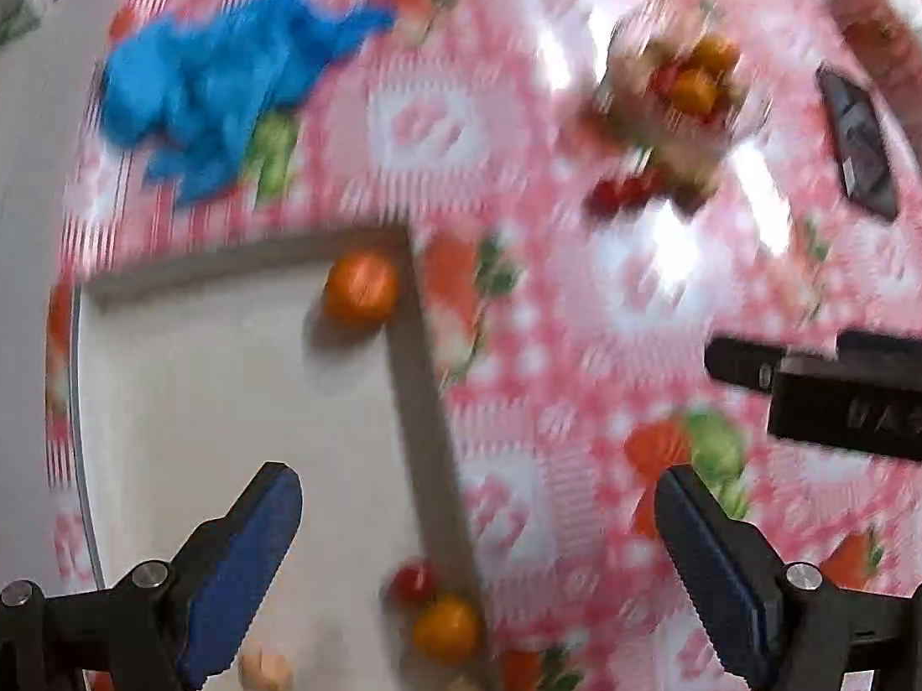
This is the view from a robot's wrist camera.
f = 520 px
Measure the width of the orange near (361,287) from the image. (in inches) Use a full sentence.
To grasp the orange near (361,287), the gripper must open about 1.5 in.

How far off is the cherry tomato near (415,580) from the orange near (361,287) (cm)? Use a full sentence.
Between the orange near (361,287) and the cherry tomato near (415,580), the distance is 15.1 cm.

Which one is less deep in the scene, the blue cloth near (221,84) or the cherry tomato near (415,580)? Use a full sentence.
Between the blue cloth near (221,84) and the cherry tomato near (415,580), the lens is nearest to the cherry tomato.

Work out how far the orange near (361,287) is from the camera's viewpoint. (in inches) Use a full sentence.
The orange near (361,287) has a depth from the camera of 10.1 in.

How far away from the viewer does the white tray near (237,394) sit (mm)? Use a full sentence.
The z-distance from the camera to the white tray near (237,394) is 264 mm.

